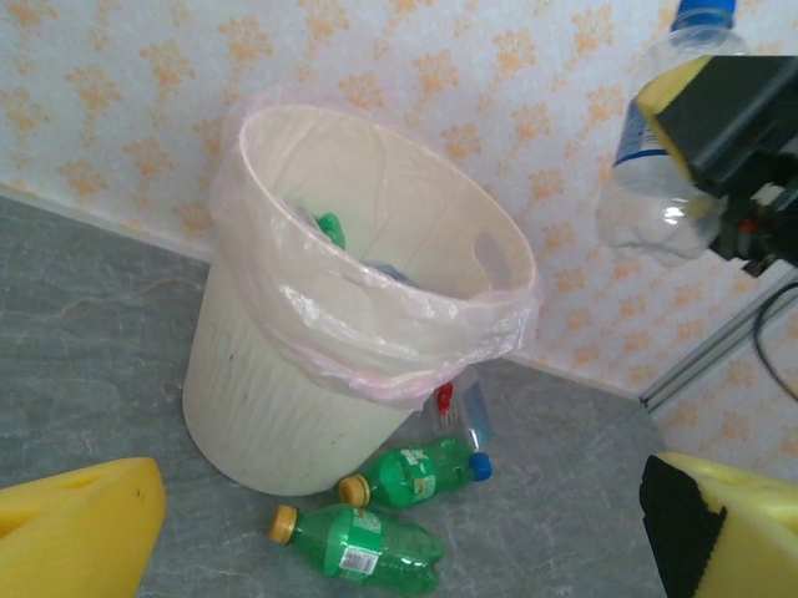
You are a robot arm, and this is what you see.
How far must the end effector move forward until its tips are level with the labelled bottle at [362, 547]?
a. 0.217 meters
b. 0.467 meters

a. 0.217 meters

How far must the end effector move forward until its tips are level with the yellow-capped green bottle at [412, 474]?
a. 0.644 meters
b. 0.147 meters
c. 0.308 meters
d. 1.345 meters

c. 0.308 meters

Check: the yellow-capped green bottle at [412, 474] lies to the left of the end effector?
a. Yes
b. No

b. No

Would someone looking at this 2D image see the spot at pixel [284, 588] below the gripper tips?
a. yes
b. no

a. yes

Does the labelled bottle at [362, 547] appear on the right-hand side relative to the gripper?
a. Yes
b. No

b. No

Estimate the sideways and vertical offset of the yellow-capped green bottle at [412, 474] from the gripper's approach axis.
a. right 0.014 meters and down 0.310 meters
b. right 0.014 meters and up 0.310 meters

a. right 0.014 meters and down 0.310 meters

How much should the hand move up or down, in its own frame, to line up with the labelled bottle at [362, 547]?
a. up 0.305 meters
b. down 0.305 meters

b. down 0.305 meters

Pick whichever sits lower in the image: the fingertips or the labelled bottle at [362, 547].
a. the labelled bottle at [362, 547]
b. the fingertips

a. the labelled bottle at [362, 547]

